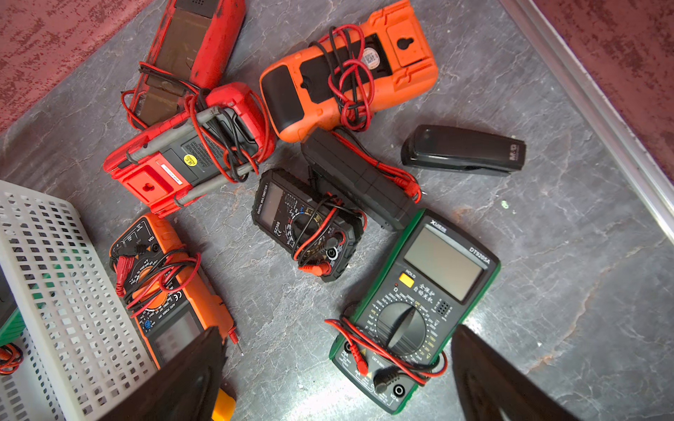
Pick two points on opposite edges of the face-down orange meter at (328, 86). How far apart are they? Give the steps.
Real size ≈ 16.6 cm
Edge pixels: (269, 111), (428, 45)
Apparent size = √((428 − 269)² + (111 − 45)²) = 172 px
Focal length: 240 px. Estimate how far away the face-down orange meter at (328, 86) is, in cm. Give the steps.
Depth = focal length × real size ÷ apparent size = 240 × 16.6 ÷ 172 = 23.2 cm
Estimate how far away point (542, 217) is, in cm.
23.2
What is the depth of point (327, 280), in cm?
23.1
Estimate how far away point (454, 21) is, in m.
0.26
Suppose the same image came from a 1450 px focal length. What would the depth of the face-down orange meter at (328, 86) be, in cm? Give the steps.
Depth = focal length × real size ÷ apparent size = 1450 × 16.6 ÷ 172 = 139.9 cm
